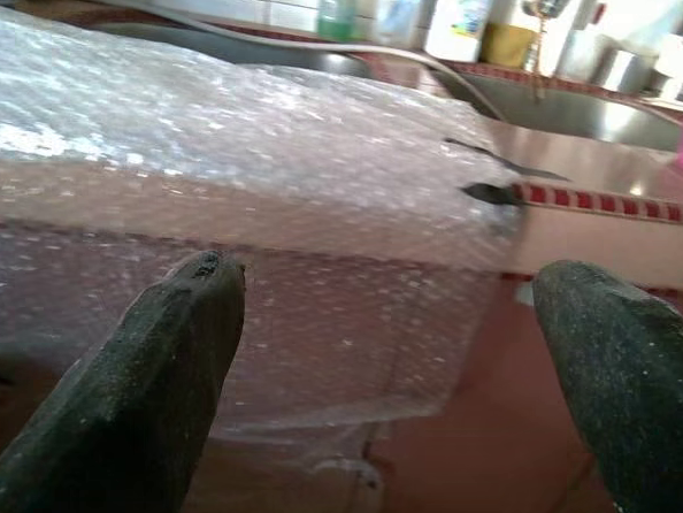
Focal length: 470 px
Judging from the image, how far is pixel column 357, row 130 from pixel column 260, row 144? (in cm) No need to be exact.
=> It's about 7 cm.
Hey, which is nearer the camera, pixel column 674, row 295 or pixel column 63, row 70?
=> Pixel column 63, row 70 is closer to the camera.
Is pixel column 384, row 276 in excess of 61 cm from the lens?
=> No
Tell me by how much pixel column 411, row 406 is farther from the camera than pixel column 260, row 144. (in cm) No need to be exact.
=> Around 16 cm, I think.
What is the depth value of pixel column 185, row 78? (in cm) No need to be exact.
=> It's 34 cm away.
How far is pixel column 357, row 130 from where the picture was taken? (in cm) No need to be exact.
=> Depth: 33 cm.
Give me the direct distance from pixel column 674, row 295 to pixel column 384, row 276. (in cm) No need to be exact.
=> approx 28 cm
